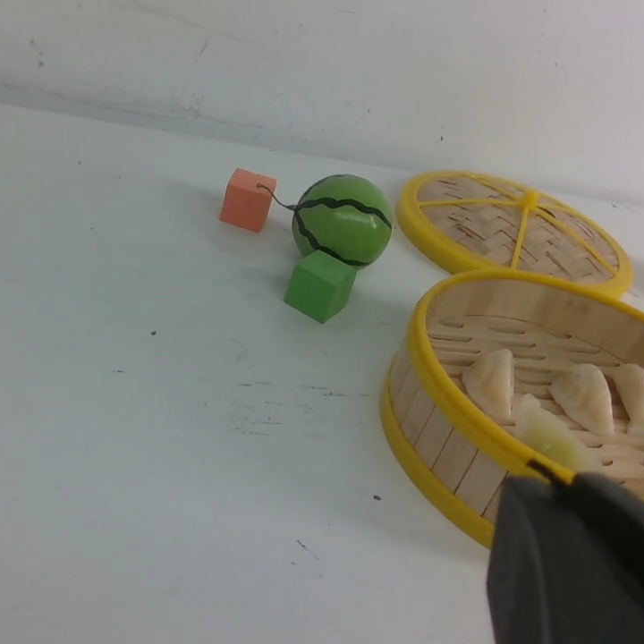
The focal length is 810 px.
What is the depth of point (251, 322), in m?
0.57
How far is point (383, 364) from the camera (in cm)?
56.3
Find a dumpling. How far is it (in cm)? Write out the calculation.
Position in the image: (580, 390)
Edges: (568, 372), (612, 435)
Size in the image = √((612 − 568)² + (435 − 372)²) = 77 px
Actual size ≈ 4.7 cm
Depth = focal length × actual size ÷ size in the image = 810 × 4.7 ÷ 77 = 49.4 cm
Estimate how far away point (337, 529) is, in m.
0.43
